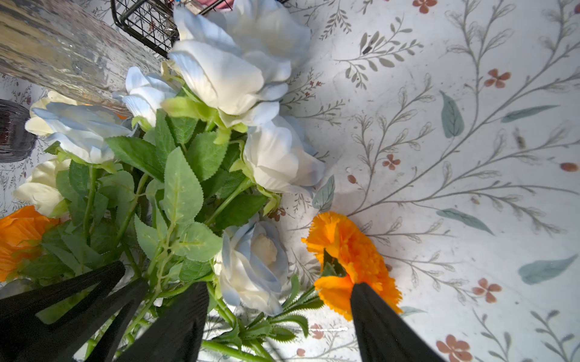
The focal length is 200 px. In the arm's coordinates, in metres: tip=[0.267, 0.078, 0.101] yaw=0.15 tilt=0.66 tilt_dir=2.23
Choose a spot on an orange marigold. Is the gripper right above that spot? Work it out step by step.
Orange marigold: pixel (335, 234)
Spot straight below the gripper: (312, 256)
Error right in the image ≈ 0.018 m
Error up in the image ≈ 0.018 m
Image right, in the arm's axes = (cos(yaw), sin(yaw)) = (cos(0.15), sin(0.15)) = (0.989, 0.149)
Image up, in the arm's axes = (-sin(yaw), cos(yaw)) = (-0.149, 0.989)
Move = error right · image right + error up · image up = 0.018 · (0.989, 0.149) + 0.018 · (-0.149, 0.989) = (0.015, 0.020) m
Target = tip + move = (0.267, 0.078) + (0.015, 0.020) = (0.282, 0.098) m
Distance to move = √(0.015² + 0.020²) = 0.025 m
Lined up (within 0.02 m)? 0.025 ≥ 0.02, so no
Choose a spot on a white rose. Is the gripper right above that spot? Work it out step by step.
White rose: pixel (250, 268)
Spot straight below the gripper: (312, 256)
Error right in the image ≈ -0.041 m
Error up in the image ≈ -0.007 m
Image right, in the arm's axes = (cos(yaw), sin(yaw)) = (cos(0.15), sin(0.15)) = (0.989, 0.149)
Image up, in the arm's axes = (-sin(yaw), cos(yaw)) = (-0.149, 0.989)
Move = error right · image right + error up · image up = -0.041 · (0.989, 0.149) + (-0.007) · (-0.149, 0.989) = (-0.040, -0.013) m
Target = tip + move = (0.267, 0.078) + (-0.040, -0.013) = (0.227, 0.065) m
Distance to move = √((-0.040)² + (-0.013)²) = 0.042 m
Lined up (within 0.02 m)? 0.042 ≥ 0.02, so no
